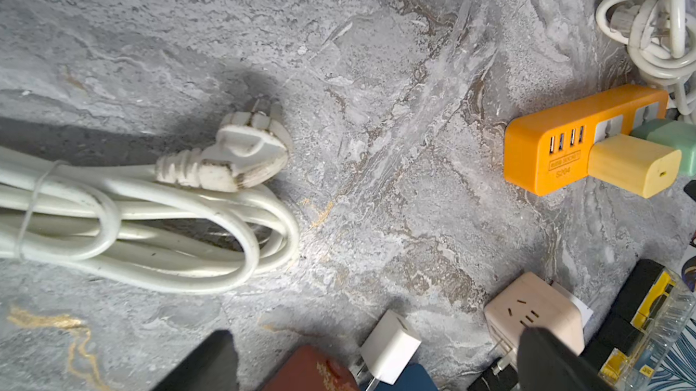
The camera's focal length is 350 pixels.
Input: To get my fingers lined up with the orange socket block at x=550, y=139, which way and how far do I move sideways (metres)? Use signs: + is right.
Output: +0.116
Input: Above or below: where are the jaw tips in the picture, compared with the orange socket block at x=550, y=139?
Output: below
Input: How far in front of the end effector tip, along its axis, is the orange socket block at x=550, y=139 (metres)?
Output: 0.157
